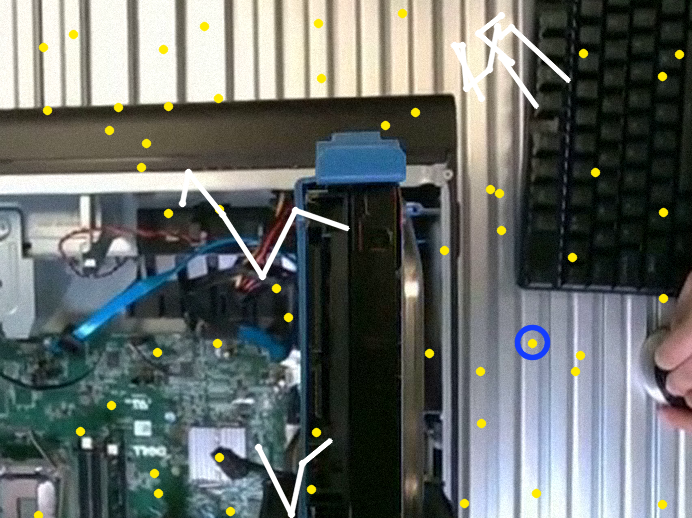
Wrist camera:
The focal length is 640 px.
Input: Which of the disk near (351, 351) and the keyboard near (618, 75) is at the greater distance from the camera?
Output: The keyboard, I'd say.
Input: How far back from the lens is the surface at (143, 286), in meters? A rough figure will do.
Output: The surface at (143, 286) sits about 0.36 metres away.
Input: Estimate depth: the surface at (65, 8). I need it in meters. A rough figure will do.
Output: I'd estimate 0.51 metres.
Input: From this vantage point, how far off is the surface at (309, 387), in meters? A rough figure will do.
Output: Somewhere near 0.13 metres.
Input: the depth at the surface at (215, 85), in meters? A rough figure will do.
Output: 0.51 metres, roughly.
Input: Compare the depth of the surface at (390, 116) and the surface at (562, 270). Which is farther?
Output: The surface at (562, 270).
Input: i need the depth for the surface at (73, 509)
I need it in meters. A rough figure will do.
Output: The surface at (73, 509) sits about 0.49 metres away.
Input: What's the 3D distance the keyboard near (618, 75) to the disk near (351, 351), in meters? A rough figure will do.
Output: Approximately 0.42 metres.
